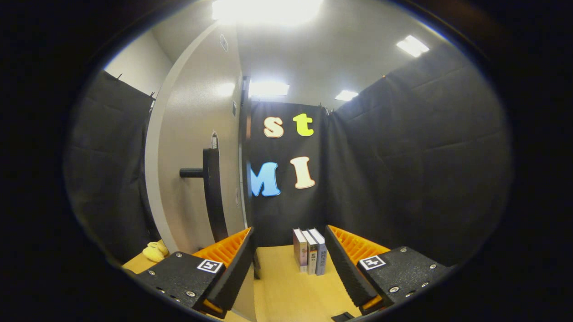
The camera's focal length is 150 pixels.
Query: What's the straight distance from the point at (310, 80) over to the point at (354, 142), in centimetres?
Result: 223.0 centimetres
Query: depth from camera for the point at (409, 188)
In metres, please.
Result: 0.533 metres
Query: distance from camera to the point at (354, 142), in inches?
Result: 39.5 inches
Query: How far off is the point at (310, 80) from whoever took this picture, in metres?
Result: 2.486 metres
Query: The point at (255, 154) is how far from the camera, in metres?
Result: 1.177 metres
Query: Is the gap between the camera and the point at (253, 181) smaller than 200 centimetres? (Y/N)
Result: Y
